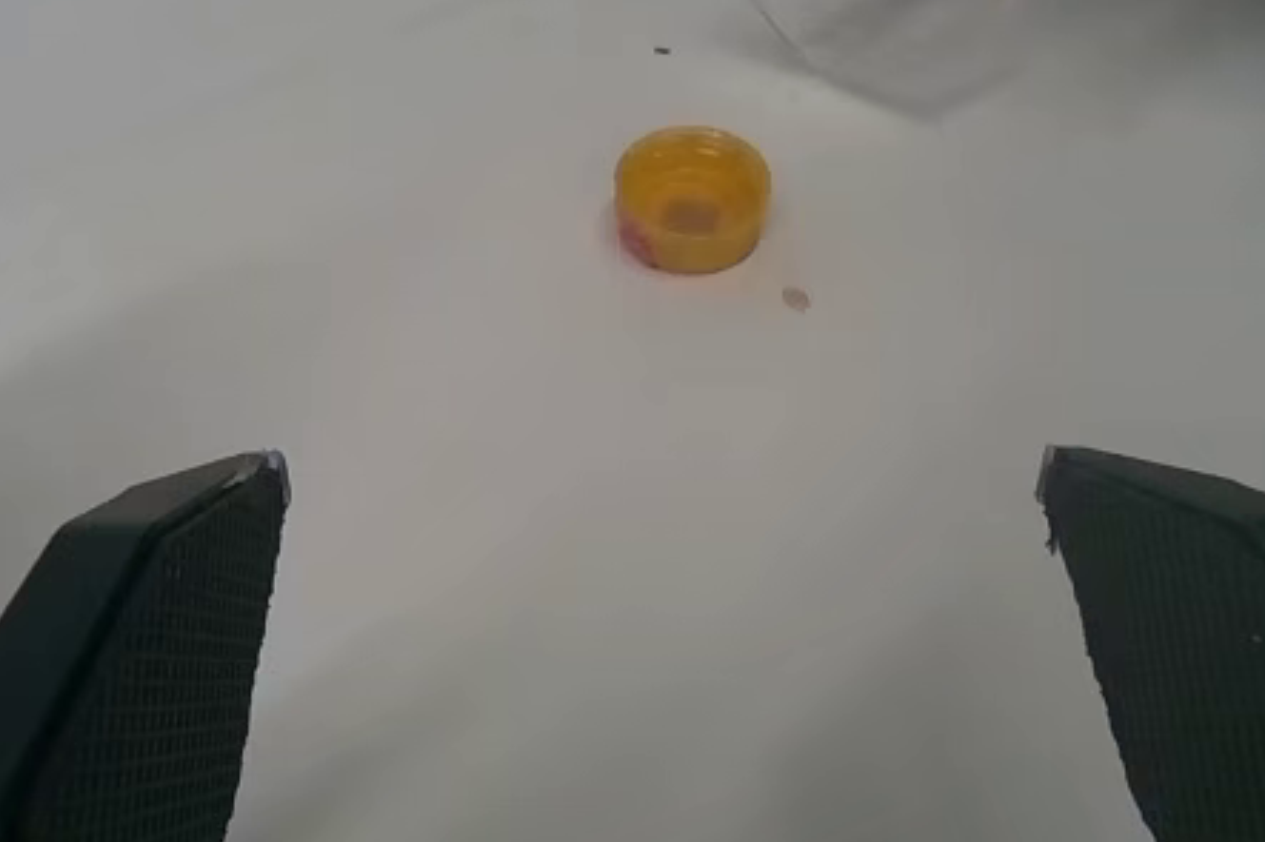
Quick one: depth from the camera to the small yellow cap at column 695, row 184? 8.5 in.
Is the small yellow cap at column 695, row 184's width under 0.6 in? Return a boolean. False
